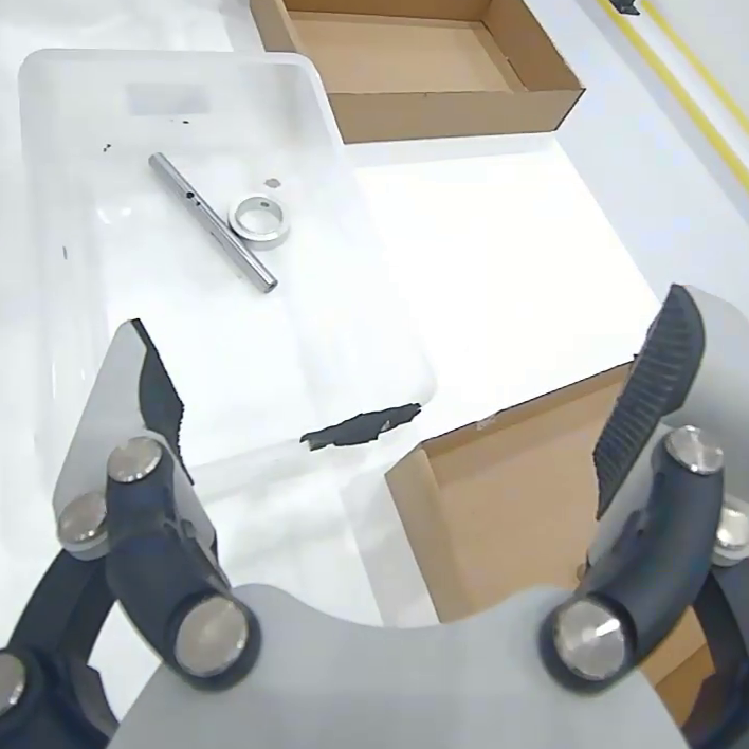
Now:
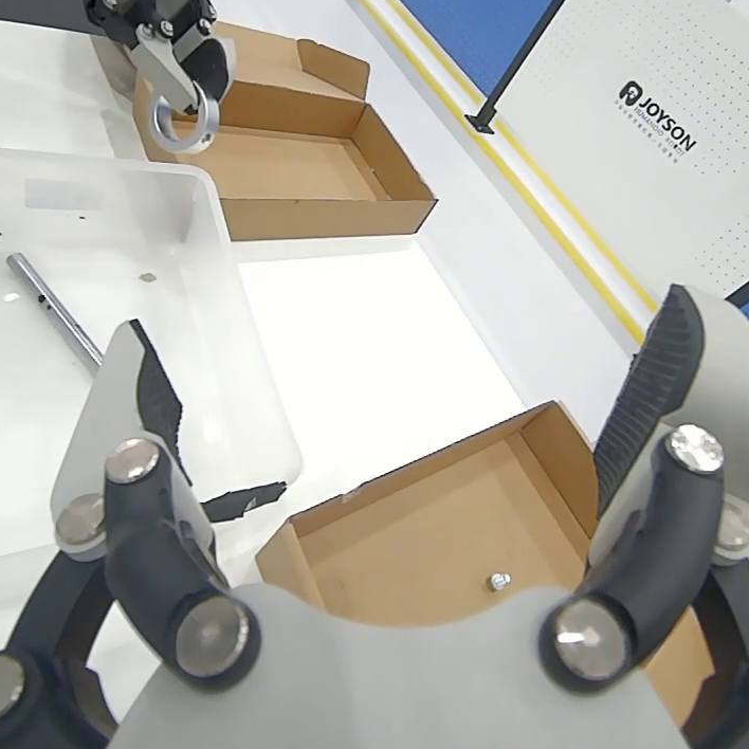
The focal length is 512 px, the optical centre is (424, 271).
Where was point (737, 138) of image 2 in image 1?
out of view
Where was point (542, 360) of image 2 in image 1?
[679, 274]
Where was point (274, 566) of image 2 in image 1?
[404, 488]
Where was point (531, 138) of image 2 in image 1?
[684, 18]
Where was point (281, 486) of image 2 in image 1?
[415, 407]
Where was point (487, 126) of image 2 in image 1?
[631, 6]
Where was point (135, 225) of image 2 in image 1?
[256, 126]
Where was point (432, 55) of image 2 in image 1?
out of view
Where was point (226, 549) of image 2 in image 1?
[357, 465]
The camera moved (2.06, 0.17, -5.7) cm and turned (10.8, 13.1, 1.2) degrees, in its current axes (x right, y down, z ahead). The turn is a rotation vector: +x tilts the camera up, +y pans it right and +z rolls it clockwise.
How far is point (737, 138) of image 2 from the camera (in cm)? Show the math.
Same point in image 1: out of view, so can't triangulate
Depth ≈ 176.3 cm
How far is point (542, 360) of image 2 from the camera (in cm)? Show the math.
Same point in image 1: (679, 274)
Lens distortion: small
Without the rotation = (679, 274) rotated by (-10.8, -13.1, -1.2) degrees = (550, 364)
Disparity in x = 550 - 542 = 8 px, too small to triangulate
Depth ≈ 163.6 cm
